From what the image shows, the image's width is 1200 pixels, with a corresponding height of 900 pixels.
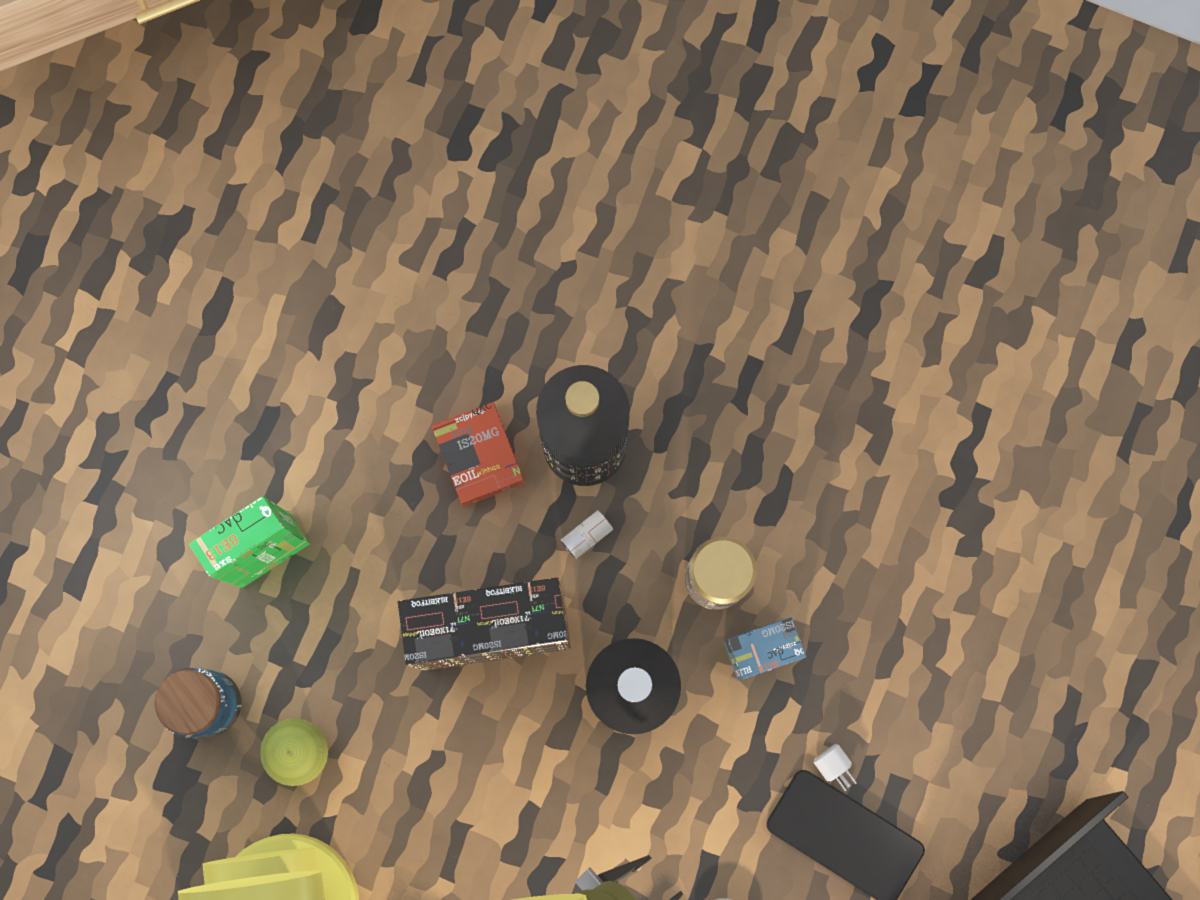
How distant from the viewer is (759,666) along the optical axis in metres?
1.994

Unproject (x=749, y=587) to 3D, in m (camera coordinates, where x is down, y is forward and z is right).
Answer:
(0.135, 1.955, 0.147)

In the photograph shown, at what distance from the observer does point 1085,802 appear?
2.014 metres

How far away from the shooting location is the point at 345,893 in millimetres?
1999

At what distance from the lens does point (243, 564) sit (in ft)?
6.407

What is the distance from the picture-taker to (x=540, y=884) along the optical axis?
2.035 metres

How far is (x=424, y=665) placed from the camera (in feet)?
6.315

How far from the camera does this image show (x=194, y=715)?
194.3 cm

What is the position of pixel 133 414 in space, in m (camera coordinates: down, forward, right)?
(-0.037, 2.099, -0.492)

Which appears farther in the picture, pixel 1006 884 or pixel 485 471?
pixel 485 471

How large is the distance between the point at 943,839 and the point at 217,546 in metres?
0.794

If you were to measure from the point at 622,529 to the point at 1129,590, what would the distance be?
53.3 cm

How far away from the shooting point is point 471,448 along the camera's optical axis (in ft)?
6.780

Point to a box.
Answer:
(484,624)

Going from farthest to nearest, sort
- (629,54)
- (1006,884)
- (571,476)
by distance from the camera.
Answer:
(629,54) → (571,476) → (1006,884)

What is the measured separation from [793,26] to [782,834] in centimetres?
86.1

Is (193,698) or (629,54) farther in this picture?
(629,54)

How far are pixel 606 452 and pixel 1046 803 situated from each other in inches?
23.85
